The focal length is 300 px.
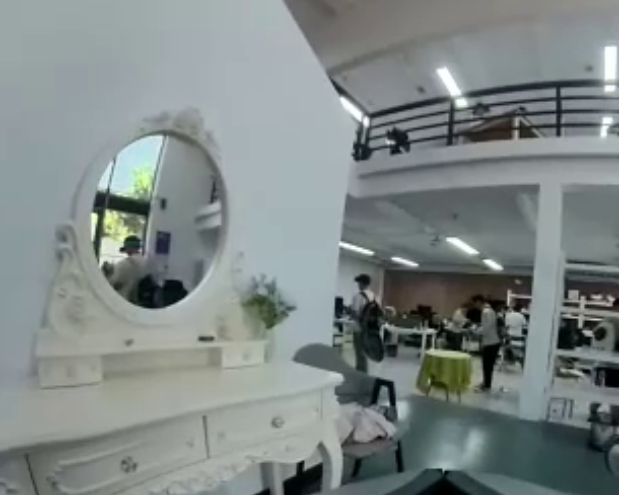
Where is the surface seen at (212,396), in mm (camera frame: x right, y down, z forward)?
(-271, 363, 779)

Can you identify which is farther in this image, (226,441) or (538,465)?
(538,465)

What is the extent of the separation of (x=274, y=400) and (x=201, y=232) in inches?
25.98

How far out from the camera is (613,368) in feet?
5.481

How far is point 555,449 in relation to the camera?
1328 mm

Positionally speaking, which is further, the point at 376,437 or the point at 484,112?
the point at 484,112

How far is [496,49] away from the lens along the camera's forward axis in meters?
3.763

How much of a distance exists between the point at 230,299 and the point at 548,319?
7.573 ft

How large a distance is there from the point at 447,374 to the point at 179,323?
2.704 meters

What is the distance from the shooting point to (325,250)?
1615mm

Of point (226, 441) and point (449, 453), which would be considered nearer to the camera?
point (226, 441)

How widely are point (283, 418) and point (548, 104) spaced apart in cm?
361.5

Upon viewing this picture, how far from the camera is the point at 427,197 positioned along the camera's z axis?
340.5 cm

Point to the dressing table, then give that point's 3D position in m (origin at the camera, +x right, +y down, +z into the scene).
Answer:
(161, 437), at (-0.372, 0.400, 0.656)

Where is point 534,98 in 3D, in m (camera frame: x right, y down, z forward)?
(2.201, -1.779, 2.695)

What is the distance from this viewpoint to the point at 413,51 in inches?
174.87

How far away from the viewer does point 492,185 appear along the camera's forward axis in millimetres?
2566

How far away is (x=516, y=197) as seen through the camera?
2703mm
